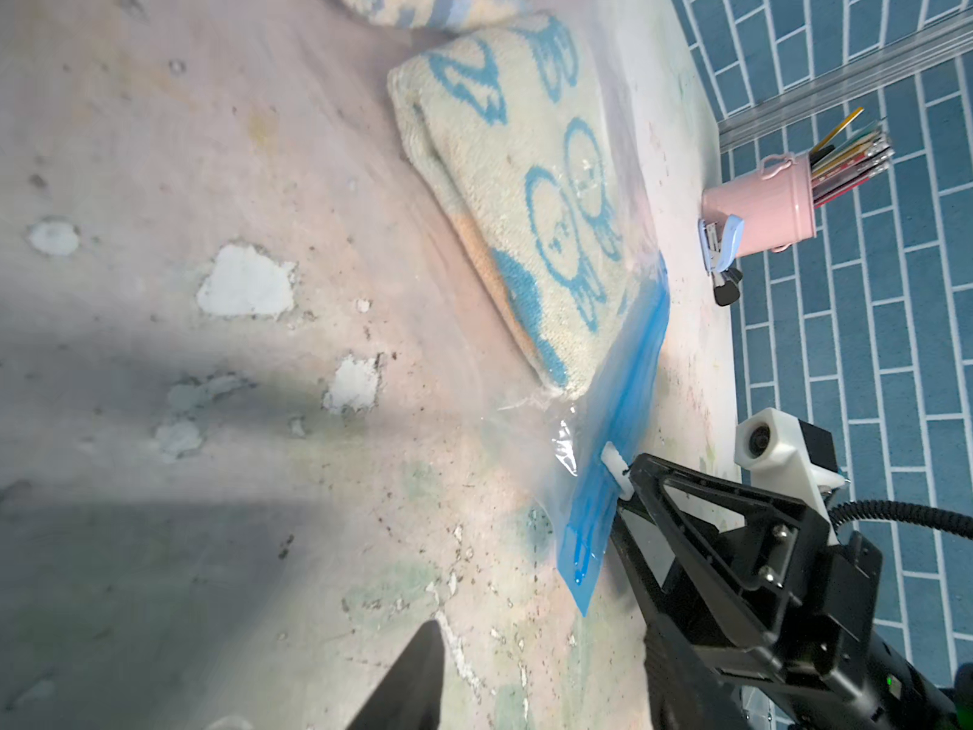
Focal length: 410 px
* **tip-to-towel at (495, 100) offset:** 0.018 m to the left, 0.109 m up, 0.113 m forward
